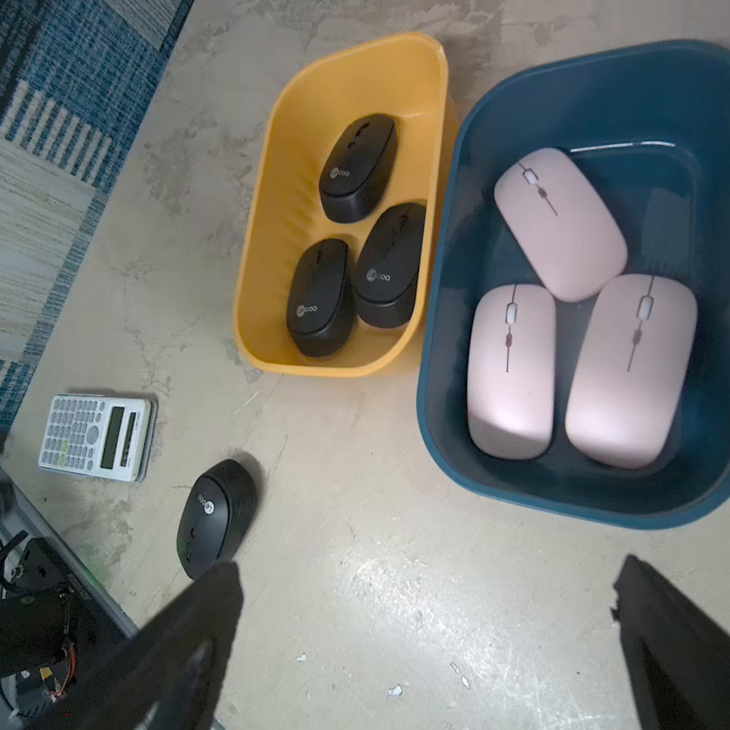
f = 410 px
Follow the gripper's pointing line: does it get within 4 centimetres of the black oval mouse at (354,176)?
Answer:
no
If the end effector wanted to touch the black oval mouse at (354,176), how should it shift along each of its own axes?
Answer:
left by 6.3 centimetres, up by 6.5 centimetres and forward by 30.9 centimetres
